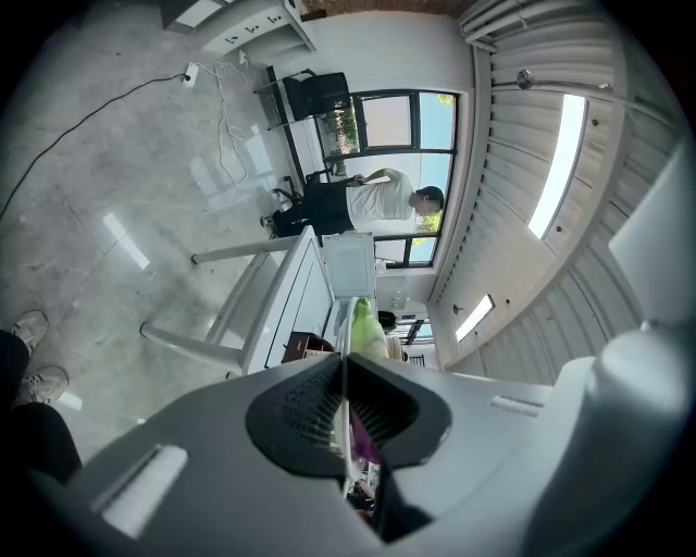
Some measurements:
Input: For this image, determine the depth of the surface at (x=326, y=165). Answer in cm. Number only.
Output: 246.1
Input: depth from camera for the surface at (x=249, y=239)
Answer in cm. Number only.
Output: 129.0
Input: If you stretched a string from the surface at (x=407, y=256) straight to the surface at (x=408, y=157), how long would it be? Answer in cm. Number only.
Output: 213.0
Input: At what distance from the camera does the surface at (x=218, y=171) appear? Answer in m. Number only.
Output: 0.903
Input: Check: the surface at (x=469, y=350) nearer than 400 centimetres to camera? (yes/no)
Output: yes
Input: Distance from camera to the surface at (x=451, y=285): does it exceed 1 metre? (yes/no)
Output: yes
